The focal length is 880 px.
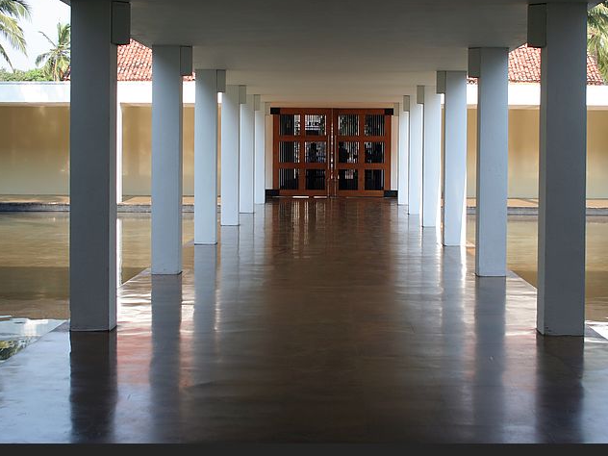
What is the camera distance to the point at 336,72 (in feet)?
56.2

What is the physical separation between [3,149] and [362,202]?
13.0 meters

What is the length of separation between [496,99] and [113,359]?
758 centimetres

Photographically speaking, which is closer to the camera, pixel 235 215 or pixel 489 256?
pixel 489 256

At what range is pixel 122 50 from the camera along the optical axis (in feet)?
109

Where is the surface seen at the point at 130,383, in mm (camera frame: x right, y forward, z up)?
(-1364, 7019, -1219)

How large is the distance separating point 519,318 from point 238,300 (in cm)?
333

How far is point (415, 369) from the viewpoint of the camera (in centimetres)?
742

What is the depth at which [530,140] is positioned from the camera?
30.6m

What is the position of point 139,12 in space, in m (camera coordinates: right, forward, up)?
(-1.86, 9.93, 2.44)

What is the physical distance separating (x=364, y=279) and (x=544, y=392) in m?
5.83

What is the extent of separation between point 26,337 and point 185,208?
1805cm

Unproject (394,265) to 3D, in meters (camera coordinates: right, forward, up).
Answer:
(1.45, 14.02, -0.59)

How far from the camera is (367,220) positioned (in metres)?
22.2

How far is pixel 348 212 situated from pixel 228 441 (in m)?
19.6

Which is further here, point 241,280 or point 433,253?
point 433,253

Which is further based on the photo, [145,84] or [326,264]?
[145,84]

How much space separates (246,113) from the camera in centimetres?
2371

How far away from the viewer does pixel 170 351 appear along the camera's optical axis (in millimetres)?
8119

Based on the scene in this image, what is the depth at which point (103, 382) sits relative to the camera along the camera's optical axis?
7056mm
